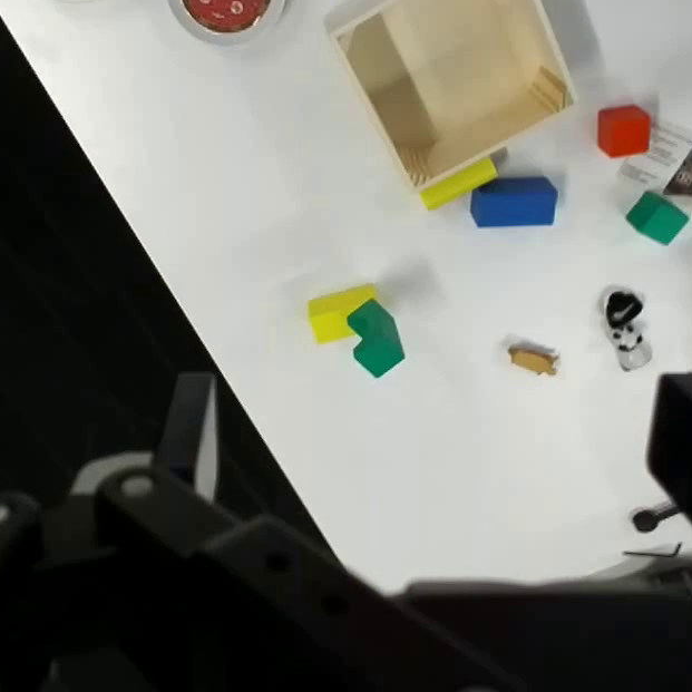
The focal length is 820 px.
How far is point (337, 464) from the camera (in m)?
0.798
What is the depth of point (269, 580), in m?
0.088
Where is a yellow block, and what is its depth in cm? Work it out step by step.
Position in the image: (477, 175)
Endpoints: (423, 201), (493, 166)
Span in the image = √((493 − 423)² + (201 − 166)²) = 78 px
True span ≈ 5.8 cm
Depth = focal length × true span / span in the image = 820 × 5.8 / 78 = 61.0 cm
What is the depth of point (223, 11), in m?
0.583
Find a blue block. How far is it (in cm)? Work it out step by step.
Position in the image: (512, 203)
Endpoints: (470, 203), (556, 200)
Span in the image = √((556 − 470)² + (203 − 200)²) = 86 px
True span ≈ 6.5 cm
Depth = focal length × true span / span in the image = 820 × 6.5 / 86 = 62.0 cm
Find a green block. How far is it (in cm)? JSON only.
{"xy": [378, 353], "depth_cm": 63.0}
